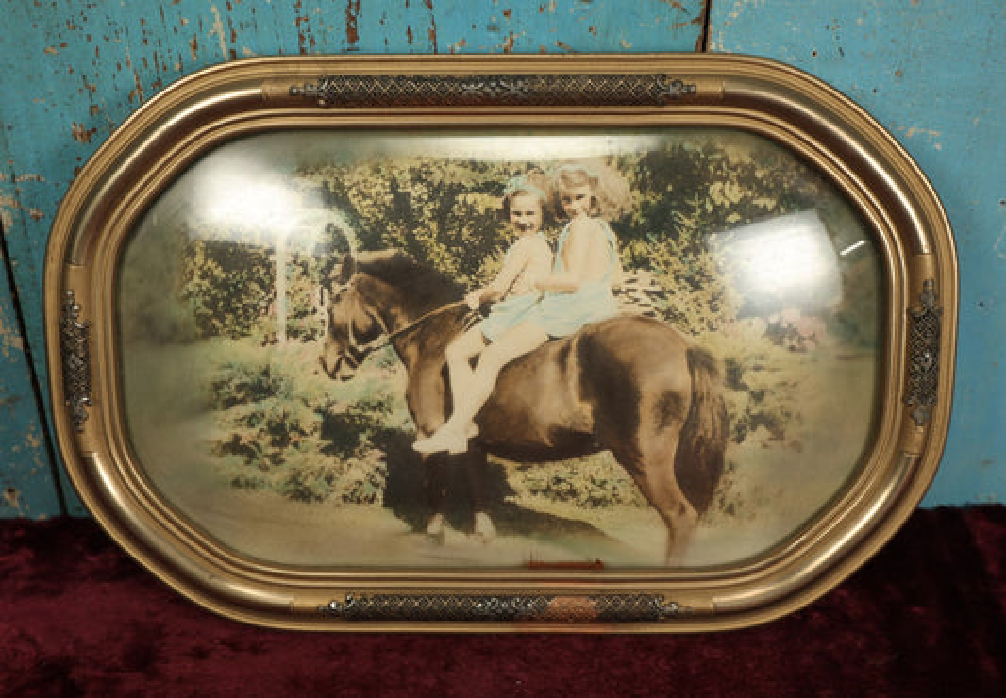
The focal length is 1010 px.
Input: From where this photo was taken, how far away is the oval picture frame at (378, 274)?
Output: About 64.6 centimeters
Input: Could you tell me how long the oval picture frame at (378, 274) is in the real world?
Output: About 57.5 centimeters
